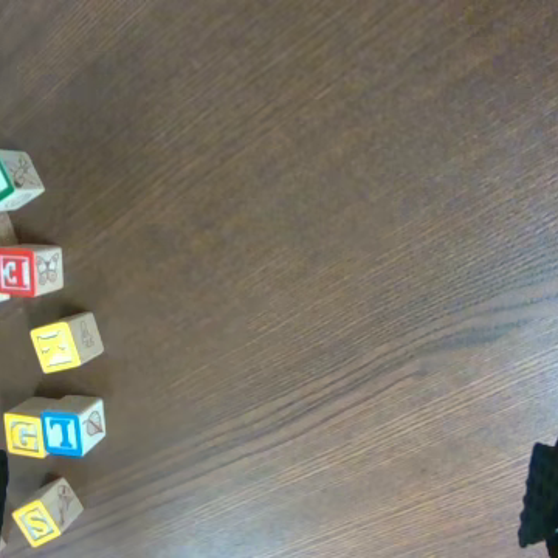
How far in front of the tool tip does the green-faced cube @ (2, 177) sit along the tool axis, ignoring sideways offset?

0.240 m

How far past the fingertips, in the pointing direction, is the red-faced cube @ (30, 262)?

0.223 m

Find the left/right offset of the green-faced cube @ (2, 177) relative to the tips of the gripper.

left 0.151 m

The blue-faced cube @ (75, 425), left or right of the fingertips, and how much?

left 0.111 m

Distance from the jaw tips to the blue-faced cube @ (75, 425) along the approach axis?

0.190 m

Which direction, left or right, aligns the end effector with the red-faced cube @ (30, 262)?

left

